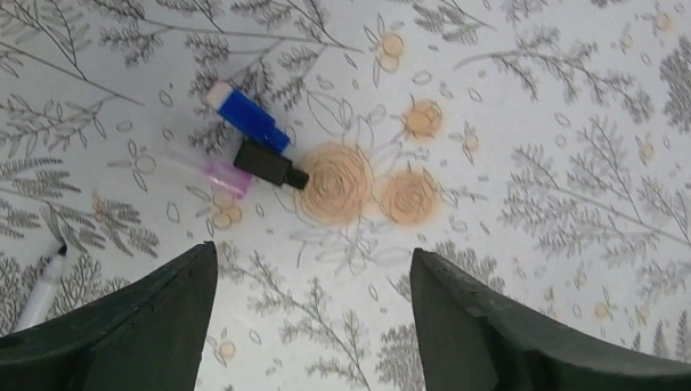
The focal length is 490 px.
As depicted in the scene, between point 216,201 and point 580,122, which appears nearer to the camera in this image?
point 216,201

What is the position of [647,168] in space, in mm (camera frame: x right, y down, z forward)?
(175, -16, 294)

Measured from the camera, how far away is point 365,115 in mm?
234

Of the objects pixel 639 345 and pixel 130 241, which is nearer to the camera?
pixel 130 241

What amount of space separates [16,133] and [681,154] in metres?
0.350

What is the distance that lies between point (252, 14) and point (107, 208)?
0.104 meters

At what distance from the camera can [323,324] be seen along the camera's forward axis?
0.242 m

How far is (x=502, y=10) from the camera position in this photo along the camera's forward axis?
0.250 meters

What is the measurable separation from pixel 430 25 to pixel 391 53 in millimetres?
24

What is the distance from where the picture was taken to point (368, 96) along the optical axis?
23.3 centimetres

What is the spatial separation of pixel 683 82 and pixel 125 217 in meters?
0.312

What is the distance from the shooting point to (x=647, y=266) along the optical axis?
1.000 feet

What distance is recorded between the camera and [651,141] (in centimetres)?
29.2

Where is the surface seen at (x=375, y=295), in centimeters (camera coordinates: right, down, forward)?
(1.5, 5.1, 24.9)

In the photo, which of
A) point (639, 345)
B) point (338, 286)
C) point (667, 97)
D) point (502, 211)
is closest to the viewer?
point (338, 286)

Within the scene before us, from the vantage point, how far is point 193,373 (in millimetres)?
128

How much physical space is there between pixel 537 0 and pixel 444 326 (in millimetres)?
207

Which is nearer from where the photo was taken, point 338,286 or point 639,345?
point 338,286

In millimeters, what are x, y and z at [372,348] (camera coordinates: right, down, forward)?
(13, 79, 252)

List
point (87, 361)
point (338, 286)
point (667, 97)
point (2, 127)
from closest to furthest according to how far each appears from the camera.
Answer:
1. point (87, 361)
2. point (2, 127)
3. point (338, 286)
4. point (667, 97)

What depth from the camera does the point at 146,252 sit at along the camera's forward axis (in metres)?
0.210

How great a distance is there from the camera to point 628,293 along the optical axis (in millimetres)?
303

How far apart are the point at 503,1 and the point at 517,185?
0.307 feet
